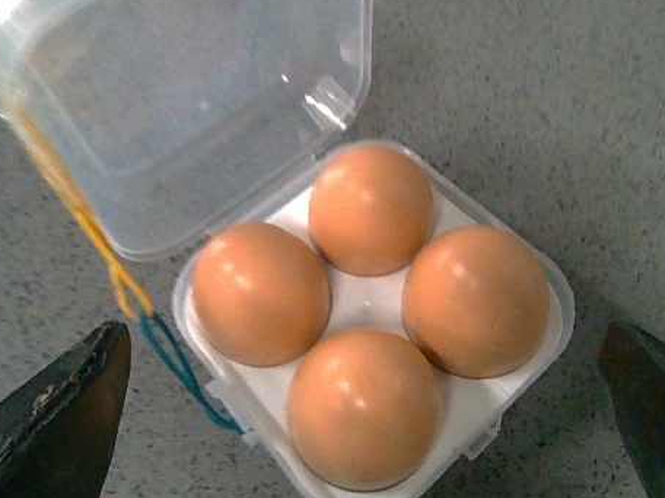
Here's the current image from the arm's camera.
[request] Please report the left/right offset of the box near <127, 18> from the gripper.
A: 2 in left B: 2 in right
[reply] A
[request] Gripper needs to go left or right to reach the topmost egg?
A: left B: right
[reply] B
[request] How far should the end effector advance along its axis to be level with the box near <127, 18>?
A: 24 in B: 12 in C: 6 in D: 3 in
[reply] D
[request] Teleop check — nudging the hand 4 in forward, would it still be short of the topmost egg?
A: Yes B: No
[reply] B
[request] wrist cam says up or down from the tool axis for the box near <127, 18>?
A: down B: up
[reply] B
